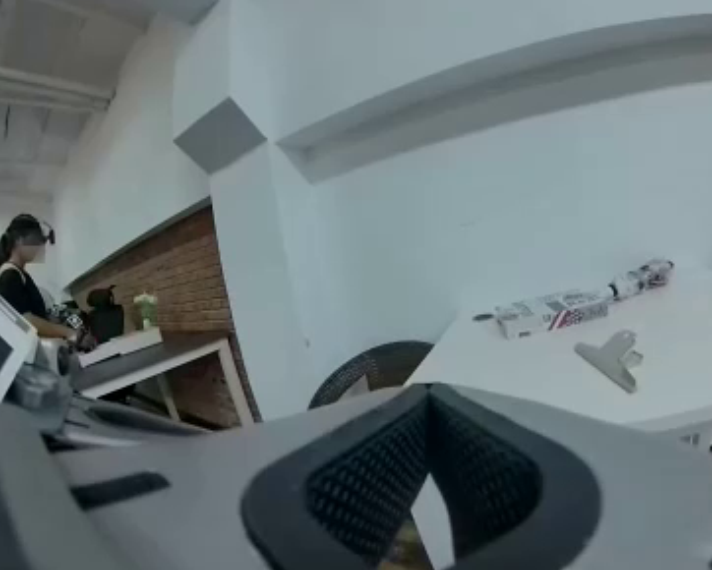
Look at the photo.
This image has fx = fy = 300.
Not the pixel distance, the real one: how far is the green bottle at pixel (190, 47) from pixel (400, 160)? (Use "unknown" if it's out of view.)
unknown

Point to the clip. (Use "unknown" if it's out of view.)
(610, 358)

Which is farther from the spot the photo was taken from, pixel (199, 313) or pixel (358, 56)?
Pixel (199, 313)

